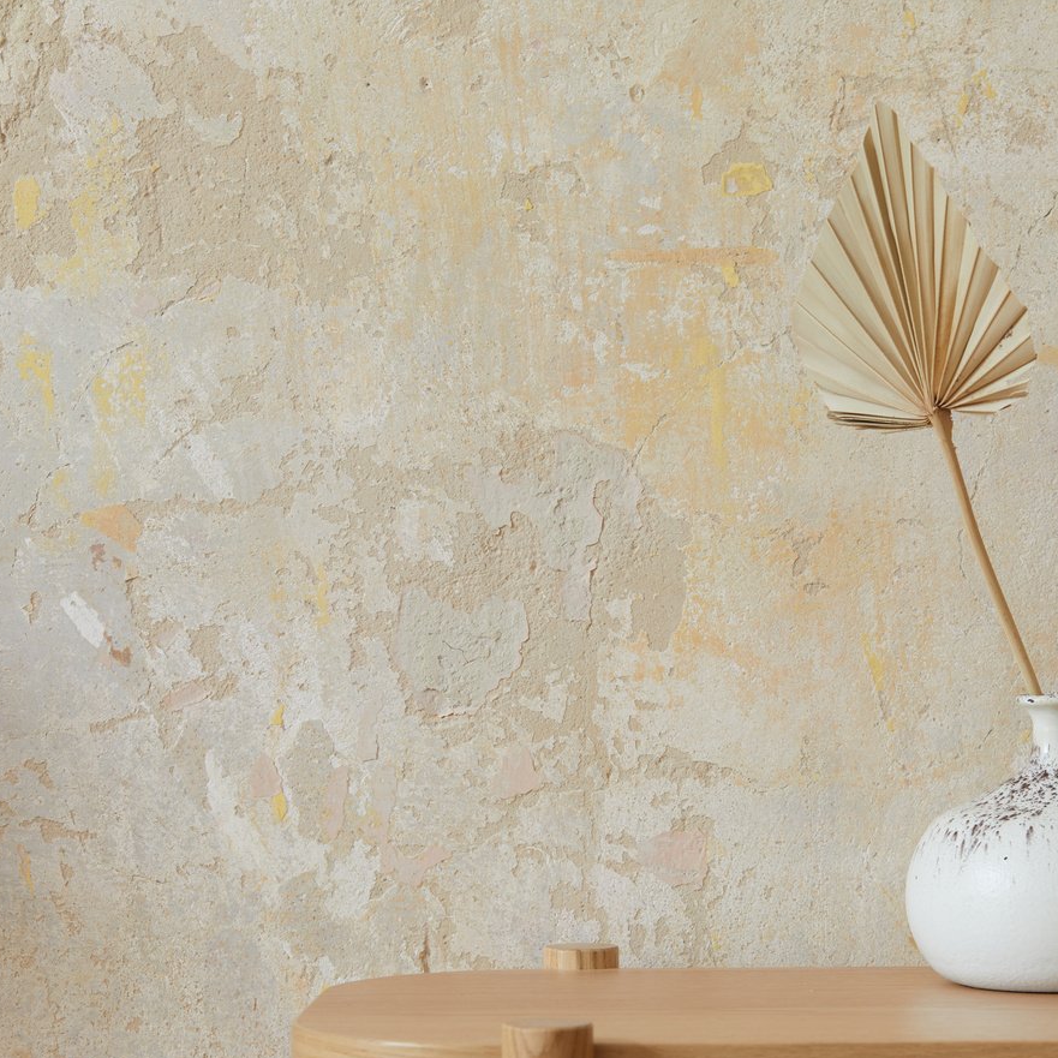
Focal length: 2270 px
- I'd like the distance from the camera to the speckled vase at (1050, 872). Measure in feet. Tell me briefly.
- Its depth is about 4.0 ft.
- camera to pixel (1046, 904) distance pls
Measure in feet. Tell me briefly.
- Roughly 4.0 ft from the viewpoint.
- how far away is the thin plant stem at (982, 553) from the camera in this shot
Measure in feet. Tell me briefly.
- 4.4 ft.
- What's the depth to the dried palm leaf at (909, 317) (feet)? Tell me briefly.
- 4.3 ft, roughly.
- Measure the straight-line distance from the thin plant stem at (982, 553) to the speckled vase at (1050, 872). Measure in feet. Tell me briefly.
- ~0.7 ft
